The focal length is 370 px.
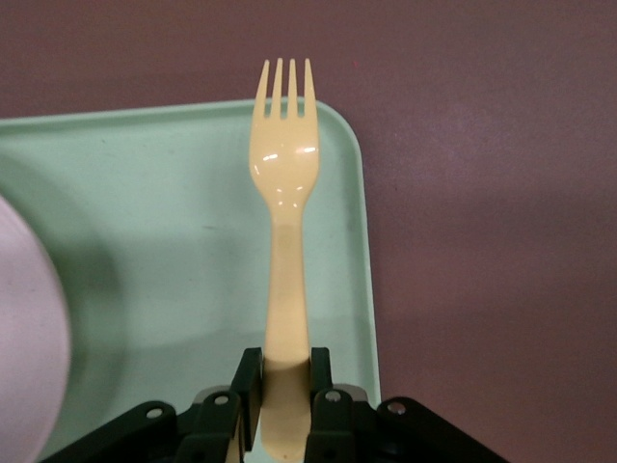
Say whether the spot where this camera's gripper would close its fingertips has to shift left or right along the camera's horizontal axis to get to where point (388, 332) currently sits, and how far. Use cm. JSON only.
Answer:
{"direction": "right", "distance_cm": 5.4}

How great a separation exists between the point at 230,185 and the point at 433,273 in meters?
0.120

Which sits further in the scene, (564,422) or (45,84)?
(564,422)

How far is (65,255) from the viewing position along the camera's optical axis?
0.191 meters

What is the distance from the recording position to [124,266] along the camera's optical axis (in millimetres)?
193

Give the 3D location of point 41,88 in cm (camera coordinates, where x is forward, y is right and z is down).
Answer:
(18.5, -13.5, -7.3)

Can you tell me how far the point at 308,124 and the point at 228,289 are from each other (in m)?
0.096

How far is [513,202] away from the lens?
8.15 inches

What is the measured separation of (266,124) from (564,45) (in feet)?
0.569

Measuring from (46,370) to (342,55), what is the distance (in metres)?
0.226

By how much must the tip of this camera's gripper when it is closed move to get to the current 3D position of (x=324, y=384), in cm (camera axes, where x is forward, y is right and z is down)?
(-3.6, 1.5, -0.8)

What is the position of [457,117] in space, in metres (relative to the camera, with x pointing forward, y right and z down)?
(0.201, 0.079, -0.063)

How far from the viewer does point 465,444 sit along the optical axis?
93mm

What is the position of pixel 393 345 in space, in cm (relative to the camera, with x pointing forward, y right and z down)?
(21.0, 4.7, 6.3)

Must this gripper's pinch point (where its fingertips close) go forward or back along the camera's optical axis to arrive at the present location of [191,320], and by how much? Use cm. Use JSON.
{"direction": "forward", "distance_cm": 3.4}

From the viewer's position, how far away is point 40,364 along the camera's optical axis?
192mm

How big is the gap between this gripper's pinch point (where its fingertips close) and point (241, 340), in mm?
45

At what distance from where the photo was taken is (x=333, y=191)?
0.196 m

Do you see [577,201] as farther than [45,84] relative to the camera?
Yes

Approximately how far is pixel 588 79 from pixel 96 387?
315 mm

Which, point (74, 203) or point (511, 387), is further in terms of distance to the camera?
point (511, 387)

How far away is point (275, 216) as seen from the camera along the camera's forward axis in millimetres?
151

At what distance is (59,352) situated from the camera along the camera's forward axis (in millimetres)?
192

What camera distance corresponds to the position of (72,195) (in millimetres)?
188

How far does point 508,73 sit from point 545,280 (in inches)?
4.62
